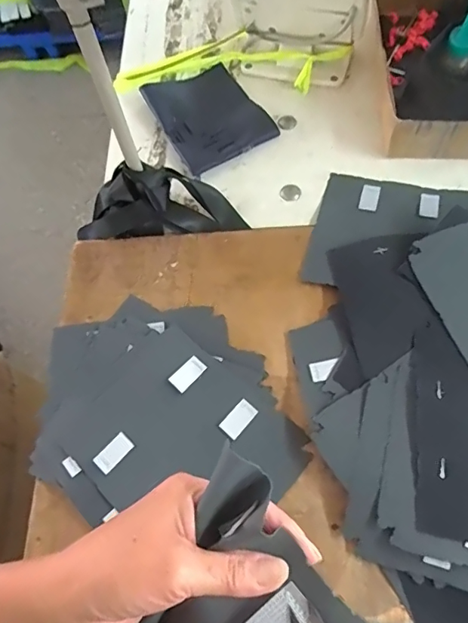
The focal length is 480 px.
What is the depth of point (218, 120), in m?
0.628
